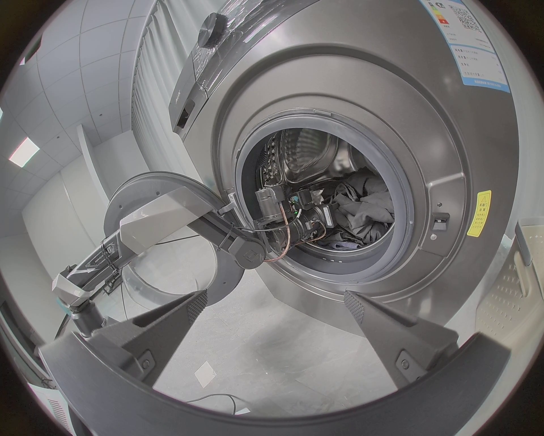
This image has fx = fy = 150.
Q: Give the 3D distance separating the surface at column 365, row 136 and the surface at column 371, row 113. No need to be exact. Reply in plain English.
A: 24 millimeters
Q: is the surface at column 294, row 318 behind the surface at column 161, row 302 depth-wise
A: yes
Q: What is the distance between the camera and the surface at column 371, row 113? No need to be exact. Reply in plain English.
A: It's about 106 millimeters away.
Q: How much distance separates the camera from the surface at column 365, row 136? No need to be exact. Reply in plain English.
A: About 120 millimeters from the camera.
